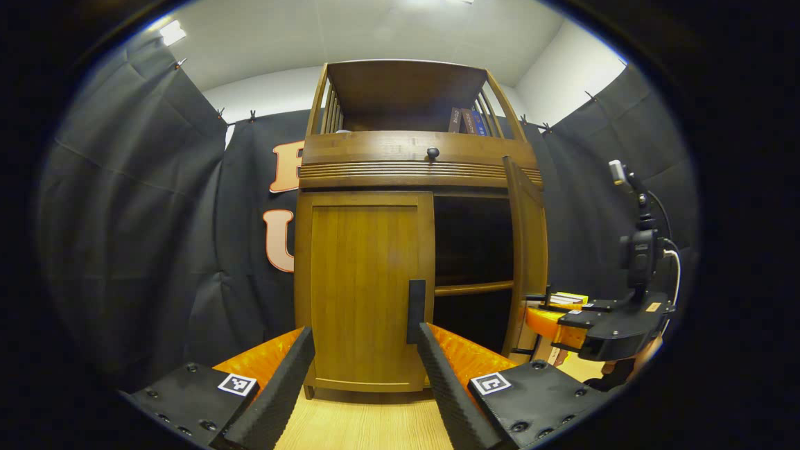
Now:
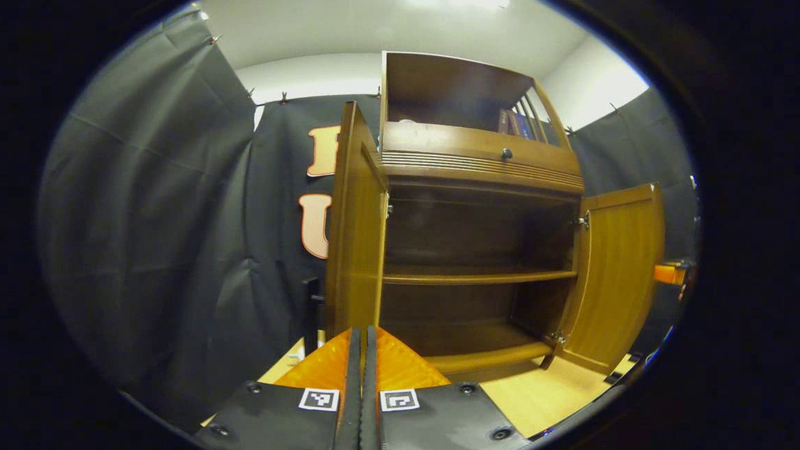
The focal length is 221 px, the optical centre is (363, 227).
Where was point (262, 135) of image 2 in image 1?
[231, 154]
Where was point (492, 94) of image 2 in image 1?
[446, 94]
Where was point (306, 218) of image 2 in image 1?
[270, 233]
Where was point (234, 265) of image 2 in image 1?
[206, 278]
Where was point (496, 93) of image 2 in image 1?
[450, 92]
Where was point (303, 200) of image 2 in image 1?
[266, 215]
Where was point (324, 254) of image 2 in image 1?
[289, 267]
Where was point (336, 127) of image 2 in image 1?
[299, 143]
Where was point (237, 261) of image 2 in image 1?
[209, 274]
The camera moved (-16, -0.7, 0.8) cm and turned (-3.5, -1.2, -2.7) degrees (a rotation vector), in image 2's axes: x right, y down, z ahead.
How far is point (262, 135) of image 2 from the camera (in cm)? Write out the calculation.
Same point in image 1: (231, 154)
Lens distortion: too large to triangulate
Depth by eye ~ 103.5 cm
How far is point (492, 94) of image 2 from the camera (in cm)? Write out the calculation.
Same point in image 1: (446, 94)
Lens distortion: too large to triangulate
Depth by eye ~ 66.5 cm
